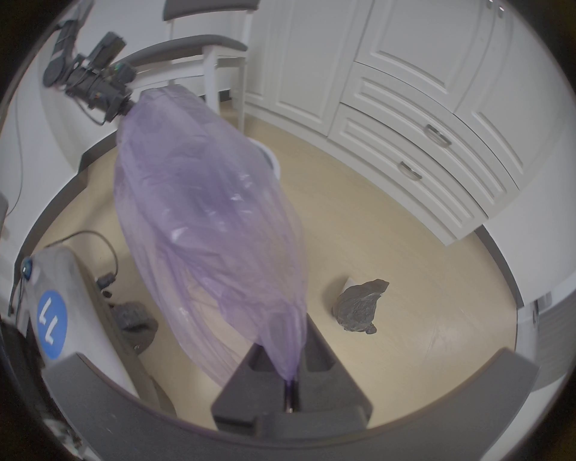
[request] depth from camera for the surface at [273, 147]
A. 230.6 centimeters B. 125.8 centimeters C. 68.6 centimeters
[reply] C
[request] depth from camera for the surface at [418, 204]
A. 56.9 centimeters B. 84.4 centimeters
[reply] A
[request] Between the surface at [329, 338] and the surface at [369, 200], which is nearer the lens?
A. the surface at [329, 338] B. the surface at [369, 200]
[reply] A
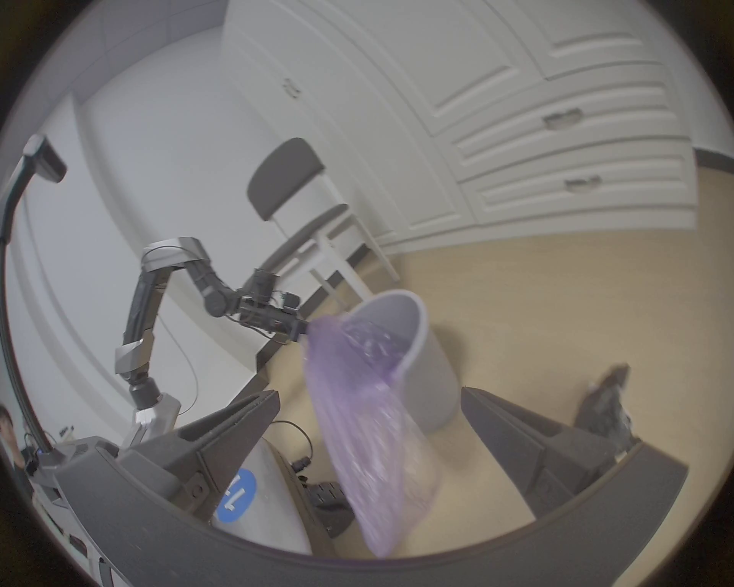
[request] depth from camera for the surface at [244, 171]
A. 105.5 centimeters B. 181.1 centimeters
[reply] A
[request] depth from camera for the surface at [501, 305]
A. 99.4 centimeters B. 47.5 centimeters
[reply] B
[request] Between the surface at [439, 244] and the surface at [425, 420], which is nearer the lens?
A. the surface at [439, 244] B. the surface at [425, 420]
[reply] B
